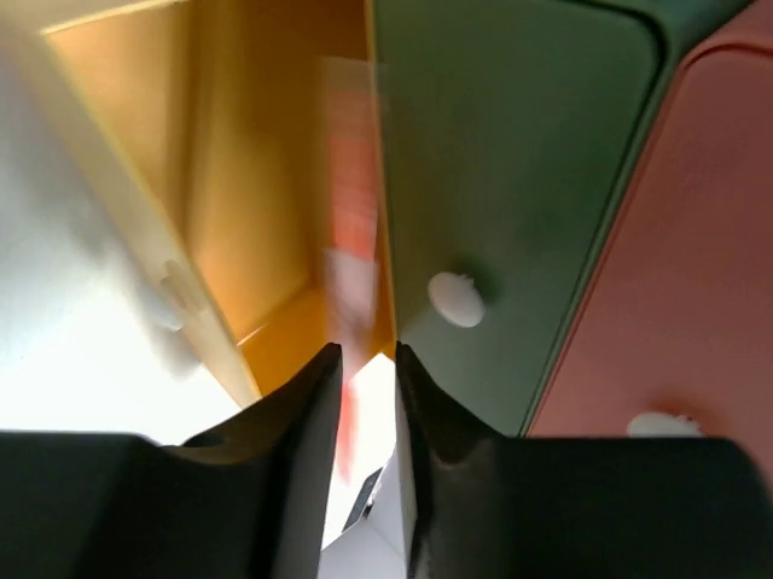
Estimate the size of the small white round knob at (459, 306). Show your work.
Real size ~ 2.1 cm
Endpoints: (443, 272), (469, 327)
Size in pixels = sqrt((469 - 443)**2 + (327 - 272)**2) = 61 px
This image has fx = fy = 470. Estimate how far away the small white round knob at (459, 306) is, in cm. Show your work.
Distance from the camera = focal length * real size / size in pixels = 470 * 2.1 / 61 = 16.2 cm
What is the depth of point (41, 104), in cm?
13.7
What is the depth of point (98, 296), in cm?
18.6
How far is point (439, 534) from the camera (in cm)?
6.0
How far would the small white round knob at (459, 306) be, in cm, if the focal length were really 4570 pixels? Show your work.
Distance from the camera = focal length * real size / size in pixels = 4570 * 2.1 / 61 = 157.3 cm
